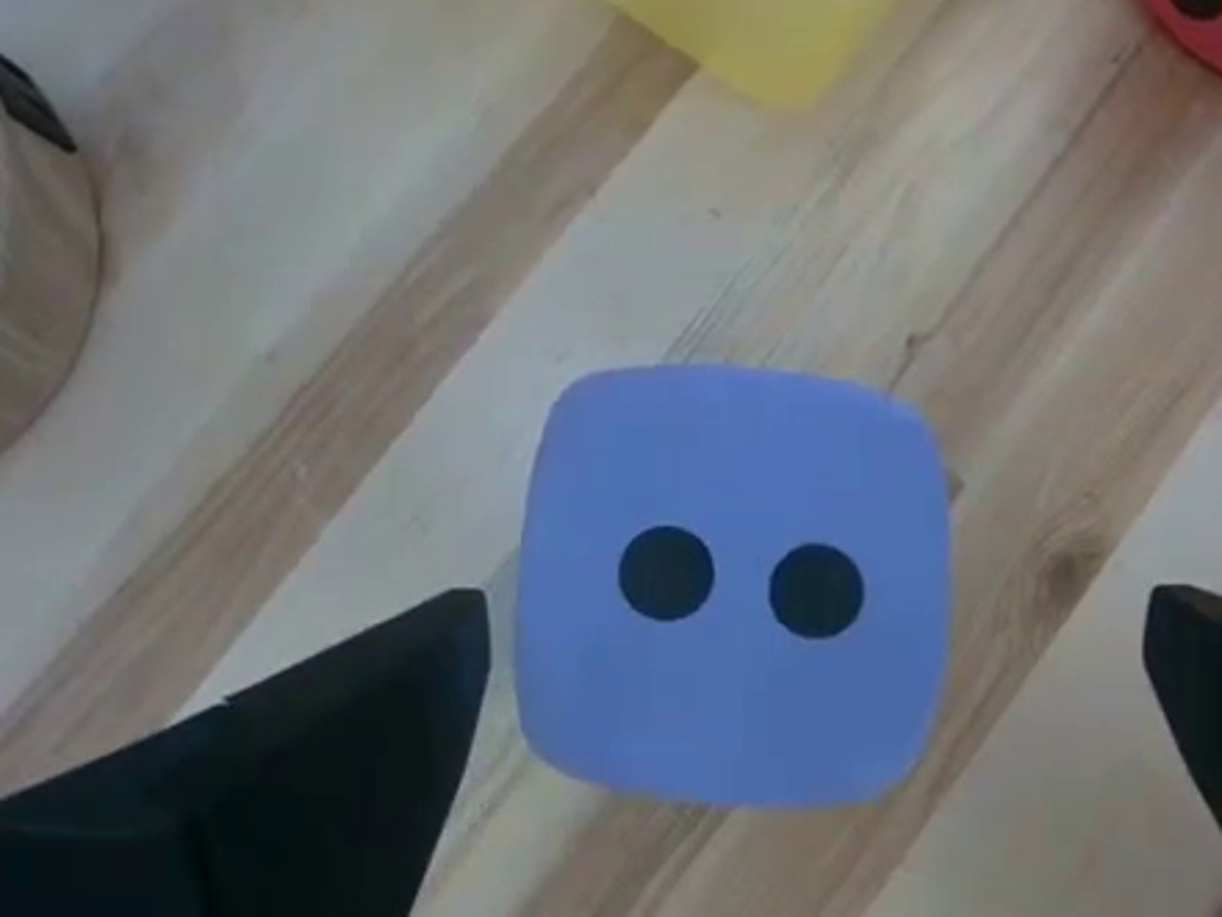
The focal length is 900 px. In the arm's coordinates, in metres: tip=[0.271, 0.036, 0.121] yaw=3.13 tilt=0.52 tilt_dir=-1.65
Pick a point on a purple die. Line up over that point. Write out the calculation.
Purple die: at (721, 583)
Where the gripper would land: (795, 622)
Offset right in the picture ≈ -0.013 m
Offset up in the picture ≈ 0.008 m
Picture right, in the arm's axes = (cos(yaw), sin(yaw)) = (cos(3.13), sin(3.13)) = (-1.000, 0.012)
Picture up, in the arm's axes = (-sin(yaw), cos(yaw)) = (-0.012, -1.000)
Move = offset right · picture right + offset up · picture up = -0.013 · (-1.000, 0.012) + 0.008 · (-0.012, -1.000) = (0.013, -0.008) m
Goal = tip + move = (0.271, 0.036) + (0.013, -0.008) = (0.284, 0.028) m
Length of the move = √(0.013² + (-0.008)²) = 0.015 m
Already lined up (within 0.02 m)? 0.015 < 0.02, so yes
